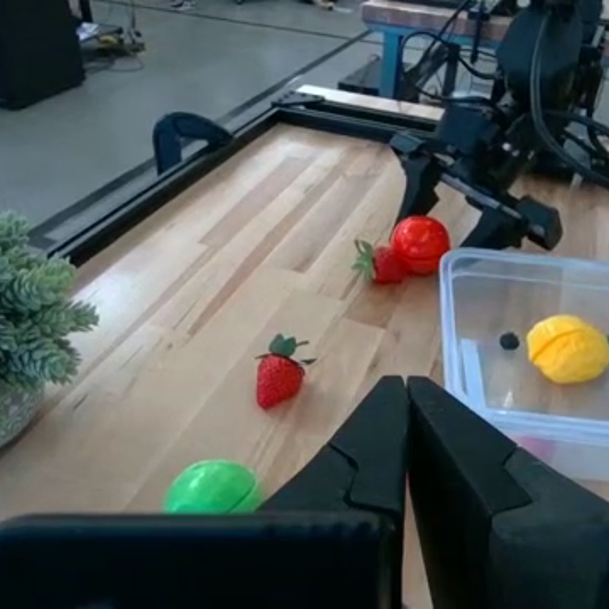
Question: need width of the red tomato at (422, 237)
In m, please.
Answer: 0.051 m.

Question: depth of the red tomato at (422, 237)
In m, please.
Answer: 0.478 m.

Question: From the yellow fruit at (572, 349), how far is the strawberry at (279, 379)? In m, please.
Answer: 0.203 m.

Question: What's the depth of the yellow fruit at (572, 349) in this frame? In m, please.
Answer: 0.381 m.

